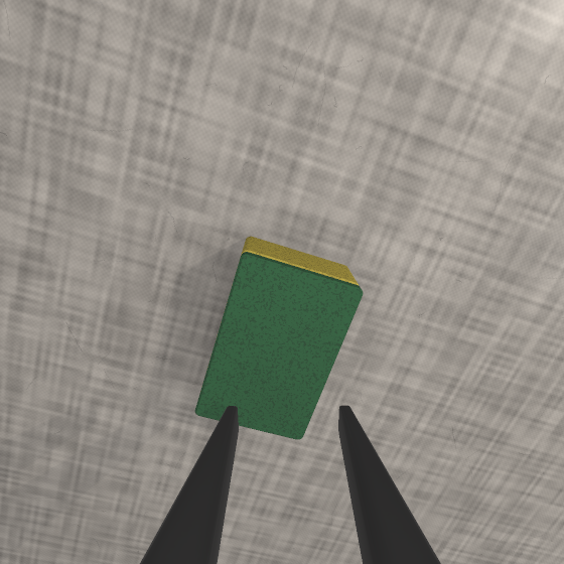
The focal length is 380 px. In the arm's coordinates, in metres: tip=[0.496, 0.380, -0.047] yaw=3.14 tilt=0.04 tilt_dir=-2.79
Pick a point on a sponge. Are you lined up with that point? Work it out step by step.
Sponge: at (278, 337)
Going straight down, the gripper lands at: (284, 351)
Offset right in the picture ≈ -0.003 m
Offset up in the picture ≈ 0.007 m
Picture right, in the arm's axes = (cos(yaw), sin(yaw)) = (cos(3.14), sin(3.14)) = (-1.000, 0.002)
Picture up, in the arm's axes = (-sin(yaw), cos(yaw)) = (-0.002, -1.000)
Move = offset right × picture right + offset up × picture up = -0.003 × (-1.000, 0.002) + 0.007 × (-0.002, -1.000) = (0.003, -0.007) m
Target = tip + move = (0.496, 0.380) + (0.003, -0.007) = (0.499, 0.373) m
Distance to move = √(0.003² + (-0.007)²) = 0.008 m
Lined up (within 0.02 m)? 0.008 < 0.02, so yes
